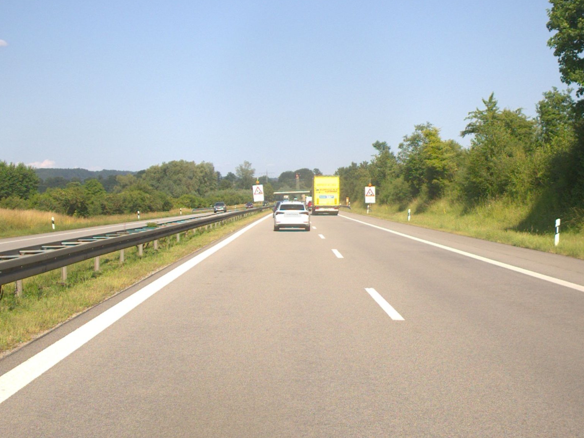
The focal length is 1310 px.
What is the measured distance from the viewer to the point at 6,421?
347 inches

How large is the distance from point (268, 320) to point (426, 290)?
601 cm

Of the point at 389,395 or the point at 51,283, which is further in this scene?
the point at 51,283

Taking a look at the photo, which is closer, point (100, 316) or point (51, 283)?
point (100, 316)

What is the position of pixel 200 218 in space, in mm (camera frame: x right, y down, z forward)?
(-3593, -25, 51270)

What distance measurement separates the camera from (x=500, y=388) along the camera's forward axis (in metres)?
10.3

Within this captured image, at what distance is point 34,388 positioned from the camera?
10.3m

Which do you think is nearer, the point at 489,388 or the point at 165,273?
the point at 489,388

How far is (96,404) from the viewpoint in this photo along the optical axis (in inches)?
373

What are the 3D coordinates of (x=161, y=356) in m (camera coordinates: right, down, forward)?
(-1.23, 1.30, 12.42)

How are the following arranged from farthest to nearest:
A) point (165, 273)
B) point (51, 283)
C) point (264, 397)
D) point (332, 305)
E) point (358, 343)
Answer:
point (165, 273)
point (51, 283)
point (332, 305)
point (358, 343)
point (264, 397)

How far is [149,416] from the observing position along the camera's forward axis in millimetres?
9011

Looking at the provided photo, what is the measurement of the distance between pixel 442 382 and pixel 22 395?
11.1 ft

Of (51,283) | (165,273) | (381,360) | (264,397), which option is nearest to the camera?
(264,397)

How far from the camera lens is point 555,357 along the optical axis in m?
12.7

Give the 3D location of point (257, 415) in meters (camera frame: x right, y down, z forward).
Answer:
(-0.24, 1.37, 9.20)

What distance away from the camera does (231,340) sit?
45.6 ft

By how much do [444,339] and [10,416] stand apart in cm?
616

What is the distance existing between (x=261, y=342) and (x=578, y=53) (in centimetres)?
3525

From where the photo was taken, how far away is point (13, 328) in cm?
1412

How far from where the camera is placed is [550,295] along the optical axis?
20.2 meters

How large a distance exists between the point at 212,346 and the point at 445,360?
248 centimetres

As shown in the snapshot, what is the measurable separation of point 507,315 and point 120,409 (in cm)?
879
